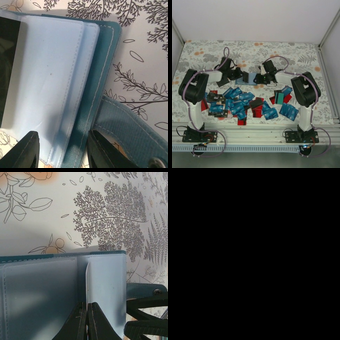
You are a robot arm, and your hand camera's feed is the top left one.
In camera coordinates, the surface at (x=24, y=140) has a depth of 7 centimetres.
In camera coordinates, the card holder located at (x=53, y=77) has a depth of 9 centimetres.
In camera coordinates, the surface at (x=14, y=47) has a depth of 11 centimetres.
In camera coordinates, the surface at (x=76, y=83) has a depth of 9 centimetres.
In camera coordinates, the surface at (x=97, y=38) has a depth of 9 centimetres.
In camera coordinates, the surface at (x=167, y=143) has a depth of 8 centimetres.
